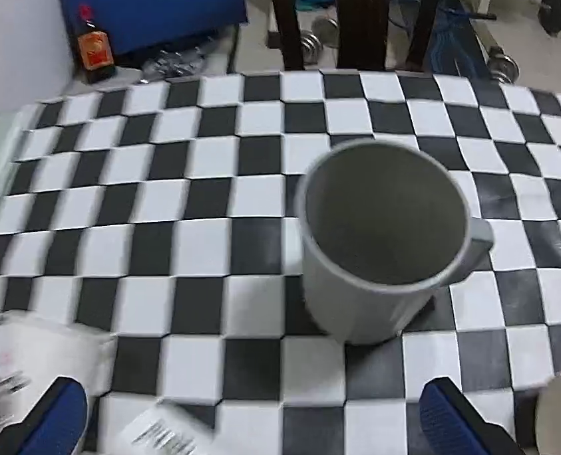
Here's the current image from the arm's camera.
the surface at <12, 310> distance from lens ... 29 cm
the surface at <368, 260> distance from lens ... 29 cm
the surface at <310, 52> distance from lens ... 144 cm
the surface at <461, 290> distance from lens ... 28 cm
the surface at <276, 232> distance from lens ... 32 cm
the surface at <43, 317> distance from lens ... 29 cm
